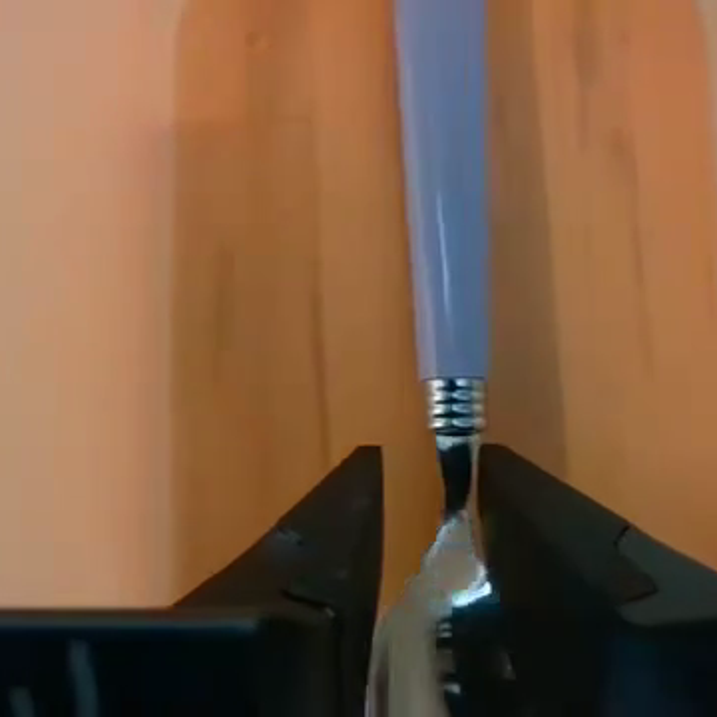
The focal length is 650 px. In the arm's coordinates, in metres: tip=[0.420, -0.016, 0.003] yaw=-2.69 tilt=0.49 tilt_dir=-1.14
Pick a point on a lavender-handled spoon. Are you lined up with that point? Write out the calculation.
Lavender-handled spoon: at (443, 222)
Going straight down, the gripper lands at: (432, 474)
Gap right in the picture ≈ 0.001 m
Gap up in the picture ≈ 0.042 m
Picture right, in the arm's axes = (cos(yaw), sin(yaw)) = (cos(-2.69), sin(-2.69)) = (-0.900, -0.436)
Picture up, in the arm's axes = (-sin(yaw), cos(yaw)) = (0.436, -0.900)
Move = gap right * picture right + gap up * picture up = 0.001 * (-0.900, -0.436) + 0.042 * (0.436, -0.900) = (0.017, -0.038) m
Goal = tip + move = (0.420, -0.016) + (0.017, -0.038) = (0.437, -0.054) m
Distance to move = sqrt(0.017^2 + (-0.038)^2) = 0.042 m
Lined up (within 0.02 m)? 0.042 >= 0.02, so no
